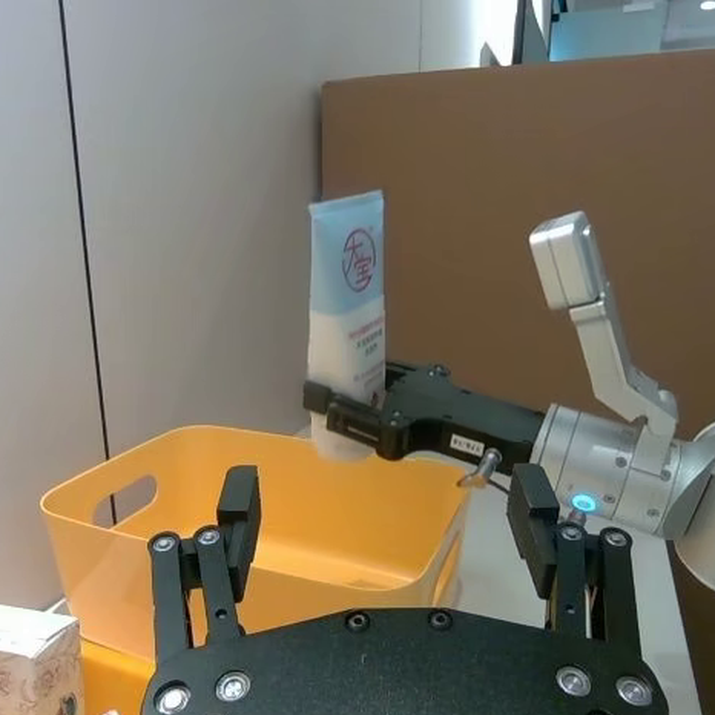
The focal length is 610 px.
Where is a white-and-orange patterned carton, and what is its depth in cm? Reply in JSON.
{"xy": [9, 682], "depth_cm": 31.2}
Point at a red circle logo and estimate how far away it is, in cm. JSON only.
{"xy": [358, 252], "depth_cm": 36.6}
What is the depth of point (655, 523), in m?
0.326
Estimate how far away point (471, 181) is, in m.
0.808
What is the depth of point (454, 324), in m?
0.867
